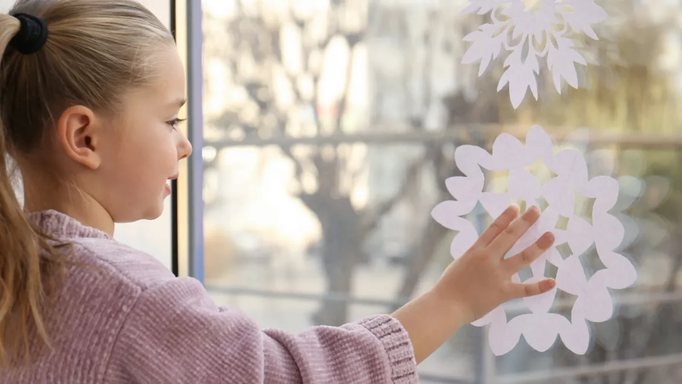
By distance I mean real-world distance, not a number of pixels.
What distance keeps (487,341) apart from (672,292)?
0.81 feet

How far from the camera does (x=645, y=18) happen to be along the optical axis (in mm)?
812

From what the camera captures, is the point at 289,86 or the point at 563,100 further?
the point at 289,86

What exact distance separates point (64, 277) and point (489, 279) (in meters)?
0.45

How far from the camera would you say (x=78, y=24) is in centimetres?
73

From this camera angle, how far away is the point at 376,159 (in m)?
1.17

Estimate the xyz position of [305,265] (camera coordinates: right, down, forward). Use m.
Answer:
(-0.07, 0.14, 1.30)

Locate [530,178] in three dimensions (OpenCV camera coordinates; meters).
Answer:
(0.23, -0.02, 0.83)

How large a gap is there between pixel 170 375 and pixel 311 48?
0.79m

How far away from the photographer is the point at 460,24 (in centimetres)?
97

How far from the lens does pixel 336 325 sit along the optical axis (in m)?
1.24

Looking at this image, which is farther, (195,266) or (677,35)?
(195,266)

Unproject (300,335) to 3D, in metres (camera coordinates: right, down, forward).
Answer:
(-0.04, 0.15, 0.72)

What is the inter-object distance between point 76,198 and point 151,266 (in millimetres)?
138

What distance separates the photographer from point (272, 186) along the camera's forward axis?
4.32 feet

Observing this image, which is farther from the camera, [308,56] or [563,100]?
[308,56]

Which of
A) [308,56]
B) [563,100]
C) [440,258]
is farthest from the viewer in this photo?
[308,56]

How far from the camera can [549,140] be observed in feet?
2.73

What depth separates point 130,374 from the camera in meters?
0.63

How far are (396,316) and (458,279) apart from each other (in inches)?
3.3

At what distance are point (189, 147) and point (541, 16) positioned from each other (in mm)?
459

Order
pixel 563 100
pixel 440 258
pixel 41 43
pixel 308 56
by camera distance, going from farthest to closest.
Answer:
pixel 308 56 > pixel 440 258 > pixel 563 100 > pixel 41 43

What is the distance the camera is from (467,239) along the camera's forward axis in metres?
0.87
